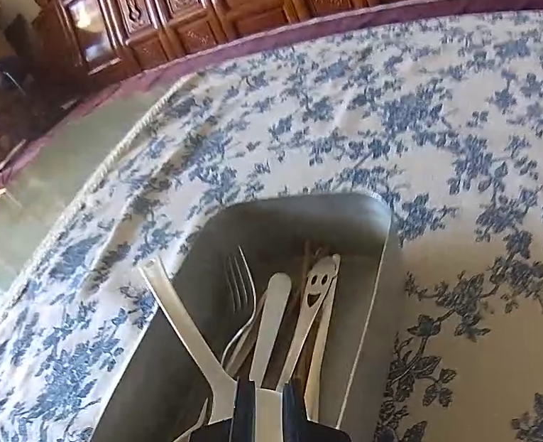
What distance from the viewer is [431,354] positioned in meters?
0.21

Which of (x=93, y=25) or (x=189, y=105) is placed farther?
(x=93, y=25)

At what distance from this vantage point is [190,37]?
1.44 metres

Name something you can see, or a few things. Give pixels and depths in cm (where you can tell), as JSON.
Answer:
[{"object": "fork", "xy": [241, 278], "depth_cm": 29.7}, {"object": "metal tray", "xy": [357, 357]}]

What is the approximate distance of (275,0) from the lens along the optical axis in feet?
4.13

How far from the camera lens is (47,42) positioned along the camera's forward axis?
168.2cm

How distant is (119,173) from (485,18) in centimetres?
56.0

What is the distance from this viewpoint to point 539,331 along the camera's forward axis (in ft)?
0.63

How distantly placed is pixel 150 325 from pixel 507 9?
100.9 cm

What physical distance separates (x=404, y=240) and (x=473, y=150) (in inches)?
4.35

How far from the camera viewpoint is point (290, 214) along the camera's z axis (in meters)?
0.28

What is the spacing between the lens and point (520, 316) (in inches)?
8.02

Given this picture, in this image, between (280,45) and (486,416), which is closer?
(486,416)

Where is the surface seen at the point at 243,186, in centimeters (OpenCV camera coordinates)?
(-2.5, -3.2, 40.3)

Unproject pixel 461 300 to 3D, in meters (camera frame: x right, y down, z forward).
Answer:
(0.108, 0.042, 0.228)

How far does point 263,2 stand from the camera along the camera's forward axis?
4.186 feet

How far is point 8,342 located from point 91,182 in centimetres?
26.7

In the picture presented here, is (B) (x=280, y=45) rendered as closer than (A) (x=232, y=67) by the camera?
No
